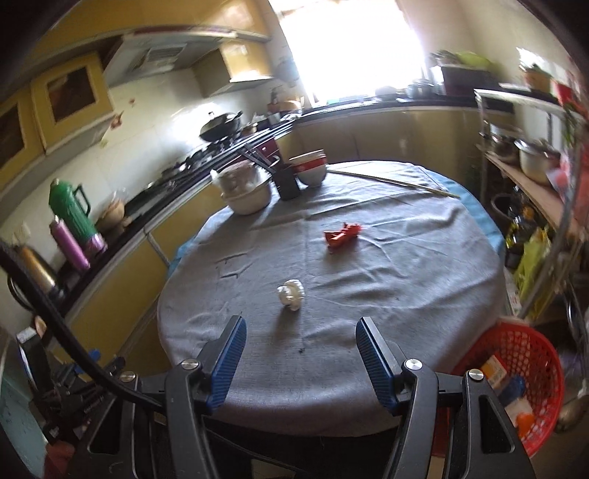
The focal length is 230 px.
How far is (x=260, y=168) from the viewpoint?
69.0cm

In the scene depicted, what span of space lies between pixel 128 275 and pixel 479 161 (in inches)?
81.27

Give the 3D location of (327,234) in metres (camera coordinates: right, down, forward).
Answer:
(0.059, -0.052, 0.460)

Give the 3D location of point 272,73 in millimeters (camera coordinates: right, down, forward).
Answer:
(-250, -1812, 1641)

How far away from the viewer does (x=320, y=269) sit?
16.47 inches

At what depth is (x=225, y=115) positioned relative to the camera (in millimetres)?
1157

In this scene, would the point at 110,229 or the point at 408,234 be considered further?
the point at 110,229

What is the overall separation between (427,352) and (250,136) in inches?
62.07

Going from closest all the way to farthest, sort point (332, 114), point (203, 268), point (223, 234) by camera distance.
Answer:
point (203, 268)
point (223, 234)
point (332, 114)

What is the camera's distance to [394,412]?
6.2 centimetres

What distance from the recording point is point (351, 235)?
0.451 metres

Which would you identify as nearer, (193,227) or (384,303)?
(384,303)

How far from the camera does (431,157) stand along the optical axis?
1.297 m

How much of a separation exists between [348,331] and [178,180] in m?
0.904

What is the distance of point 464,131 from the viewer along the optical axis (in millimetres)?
1051

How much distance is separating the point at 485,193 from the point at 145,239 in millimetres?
1500

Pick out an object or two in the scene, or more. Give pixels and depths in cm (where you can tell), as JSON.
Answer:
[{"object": "red basket", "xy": [515, 383]}, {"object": "white wad", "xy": [291, 291], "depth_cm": 36.1}, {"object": "red wrapper", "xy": [341, 236], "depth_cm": 43.9}, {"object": "pot", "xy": [247, 190], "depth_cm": 65.7}]

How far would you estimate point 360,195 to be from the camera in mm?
592
